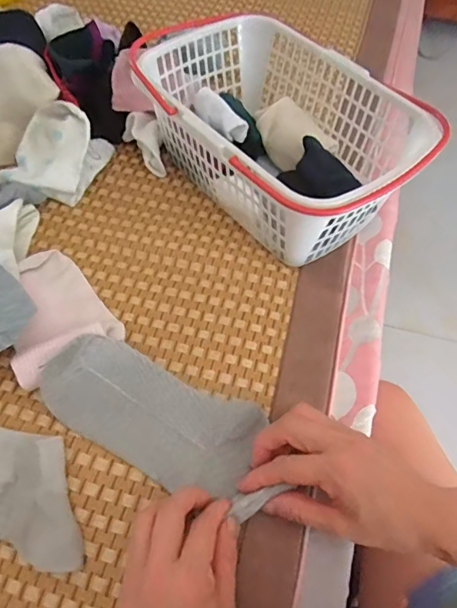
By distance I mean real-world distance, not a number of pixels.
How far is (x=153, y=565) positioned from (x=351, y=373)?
23.4 centimetres

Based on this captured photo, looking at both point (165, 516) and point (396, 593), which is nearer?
point (165, 516)

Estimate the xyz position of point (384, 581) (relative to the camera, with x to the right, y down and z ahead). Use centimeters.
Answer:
(14.8, 26.3, 46.4)

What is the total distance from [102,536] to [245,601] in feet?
0.361

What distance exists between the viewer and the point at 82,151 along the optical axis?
1.660ft

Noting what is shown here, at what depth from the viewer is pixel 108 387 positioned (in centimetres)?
39.1

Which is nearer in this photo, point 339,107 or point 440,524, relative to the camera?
point 440,524

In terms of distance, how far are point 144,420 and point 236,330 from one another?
0.114m

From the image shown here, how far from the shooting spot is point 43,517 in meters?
0.349

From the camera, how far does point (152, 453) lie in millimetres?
377

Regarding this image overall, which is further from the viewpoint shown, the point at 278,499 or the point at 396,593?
the point at 396,593

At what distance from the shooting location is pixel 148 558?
0.300 m

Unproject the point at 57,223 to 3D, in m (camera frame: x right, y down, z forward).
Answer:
(-0.180, -0.085, 0.517)

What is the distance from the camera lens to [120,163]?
570 mm

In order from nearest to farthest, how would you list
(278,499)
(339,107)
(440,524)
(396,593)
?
1. (440,524)
2. (278,499)
3. (396,593)
4. (339,107)

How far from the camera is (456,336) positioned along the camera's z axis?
1135mm

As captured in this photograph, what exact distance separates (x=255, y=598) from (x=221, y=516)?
0.066m

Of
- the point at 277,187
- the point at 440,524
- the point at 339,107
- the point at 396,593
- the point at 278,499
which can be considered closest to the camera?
the point at 440,524

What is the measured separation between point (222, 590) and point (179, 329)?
21.2 centimetres

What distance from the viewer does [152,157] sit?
1.772 feet

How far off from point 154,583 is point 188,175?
410 mm

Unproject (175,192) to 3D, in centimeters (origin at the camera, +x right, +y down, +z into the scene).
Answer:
(-5.9, -12.5, 54.7)

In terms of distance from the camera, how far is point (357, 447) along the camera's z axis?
33.5cm
